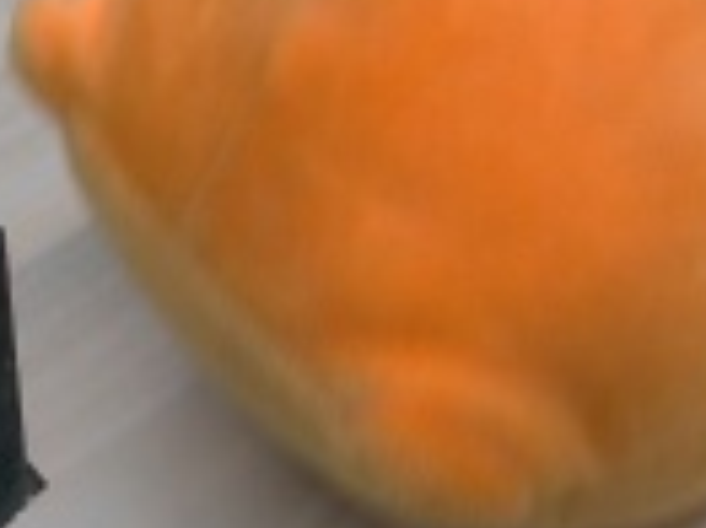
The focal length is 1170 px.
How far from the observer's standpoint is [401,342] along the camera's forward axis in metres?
0.134

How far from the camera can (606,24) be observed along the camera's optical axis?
0.127 m

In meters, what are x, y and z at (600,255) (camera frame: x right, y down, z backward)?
(0.027, -0.001, -0.129)

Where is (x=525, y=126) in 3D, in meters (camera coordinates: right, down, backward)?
(0.019, -0.015, -0.127)

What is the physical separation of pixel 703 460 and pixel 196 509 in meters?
0.092

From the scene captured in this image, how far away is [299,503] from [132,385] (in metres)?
0.042

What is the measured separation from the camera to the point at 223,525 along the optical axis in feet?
0.664

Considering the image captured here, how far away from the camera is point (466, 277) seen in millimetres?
131

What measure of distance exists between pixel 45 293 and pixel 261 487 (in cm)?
6.7

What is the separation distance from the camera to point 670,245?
130 mm

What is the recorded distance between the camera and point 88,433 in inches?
8.54

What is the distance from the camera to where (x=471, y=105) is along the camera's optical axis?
128mm

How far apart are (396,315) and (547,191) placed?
22 mm

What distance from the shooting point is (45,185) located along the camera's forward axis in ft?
0.863

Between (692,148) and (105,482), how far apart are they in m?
0.126

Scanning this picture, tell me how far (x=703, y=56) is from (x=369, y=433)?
57 mm

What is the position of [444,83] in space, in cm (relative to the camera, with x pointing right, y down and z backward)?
(1.0, -2.0, -12.8)

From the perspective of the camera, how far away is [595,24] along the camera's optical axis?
0.415 ft
